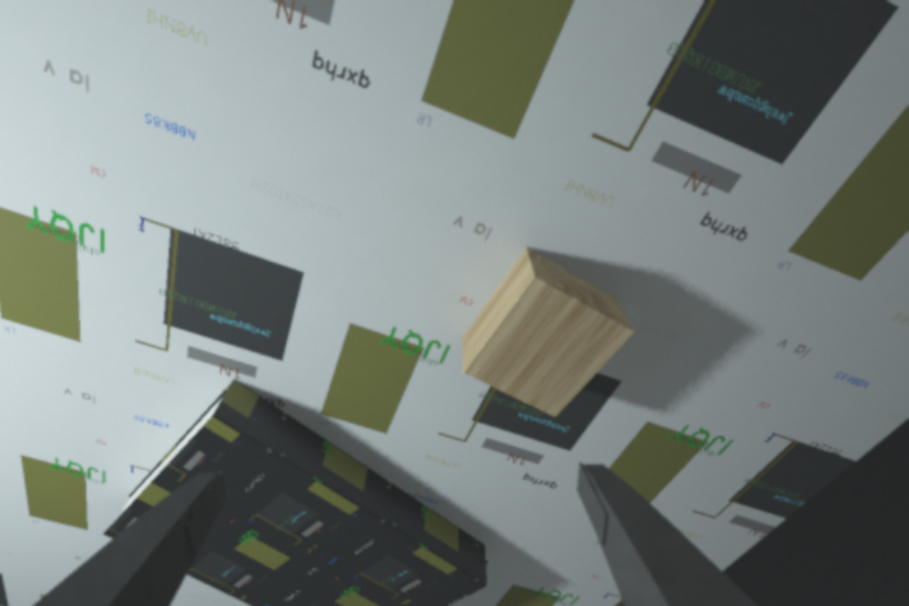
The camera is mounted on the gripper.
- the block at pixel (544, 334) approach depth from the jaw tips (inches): 4.1
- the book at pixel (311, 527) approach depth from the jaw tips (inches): 5.5
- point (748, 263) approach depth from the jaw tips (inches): 4.9
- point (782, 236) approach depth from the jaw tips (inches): 4.8
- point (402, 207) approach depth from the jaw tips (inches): 5.0
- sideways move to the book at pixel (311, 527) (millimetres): left: 63
